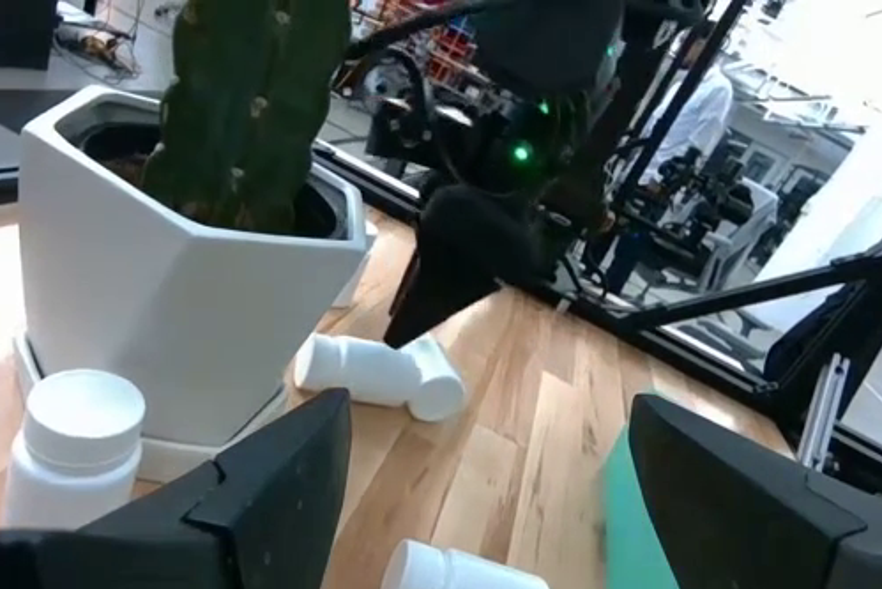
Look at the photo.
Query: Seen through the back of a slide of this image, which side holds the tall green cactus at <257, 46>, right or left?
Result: right
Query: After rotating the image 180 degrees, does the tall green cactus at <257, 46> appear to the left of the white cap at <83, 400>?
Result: yes
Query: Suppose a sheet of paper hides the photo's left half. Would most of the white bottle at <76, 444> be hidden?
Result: yes
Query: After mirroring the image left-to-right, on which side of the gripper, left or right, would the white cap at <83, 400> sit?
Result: right
